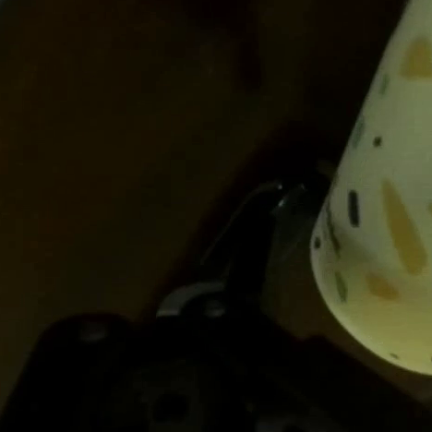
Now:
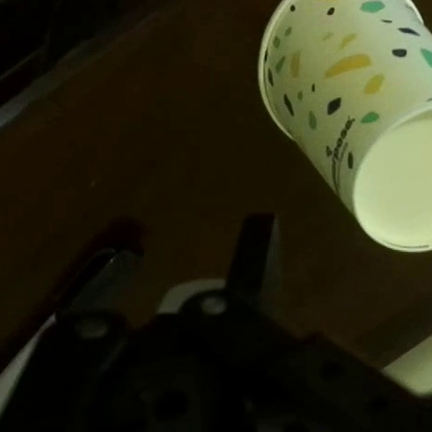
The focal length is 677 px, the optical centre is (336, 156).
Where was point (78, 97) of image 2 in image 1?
out of view
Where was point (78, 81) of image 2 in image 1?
out of view
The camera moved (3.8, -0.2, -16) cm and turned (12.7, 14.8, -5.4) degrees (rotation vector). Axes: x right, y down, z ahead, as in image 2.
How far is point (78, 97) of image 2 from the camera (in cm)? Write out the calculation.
Match in image 1: out of view, so can't triangulate
Depth ~ 29.8 cm
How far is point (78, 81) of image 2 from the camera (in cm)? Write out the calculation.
Match in image 1: out of view, so can't triangulate
Depth ~ 29.4 cm
